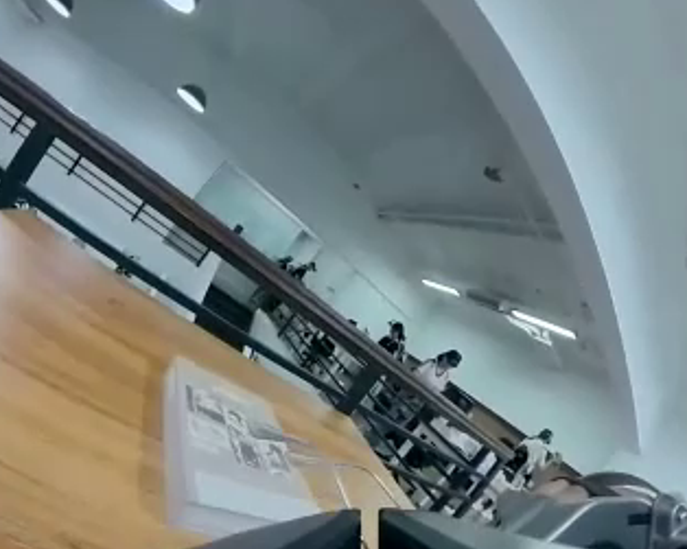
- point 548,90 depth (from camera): 118.2 cm
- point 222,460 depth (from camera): 28.7 cm
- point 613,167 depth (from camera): 144.5 cm
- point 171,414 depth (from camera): 32.8 cm
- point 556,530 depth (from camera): 10.2 cm
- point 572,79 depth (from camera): 122.9 cm
